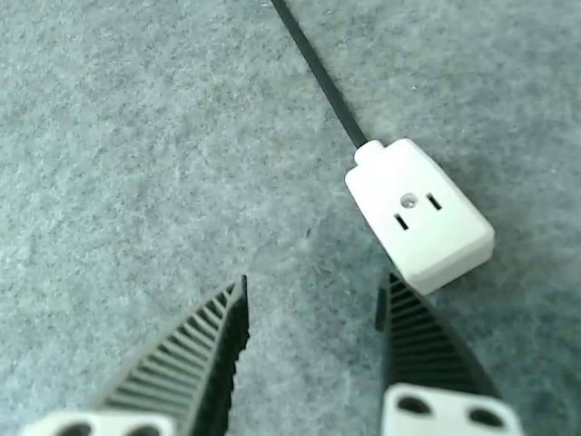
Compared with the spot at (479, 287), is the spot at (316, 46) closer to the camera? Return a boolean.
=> false
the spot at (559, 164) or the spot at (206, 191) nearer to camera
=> spot at (559, 164)
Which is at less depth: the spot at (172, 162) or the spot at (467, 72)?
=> spot at (467, 72)
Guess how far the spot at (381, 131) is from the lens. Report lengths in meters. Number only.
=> 0.167
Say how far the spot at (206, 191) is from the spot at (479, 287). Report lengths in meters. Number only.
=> 0.120
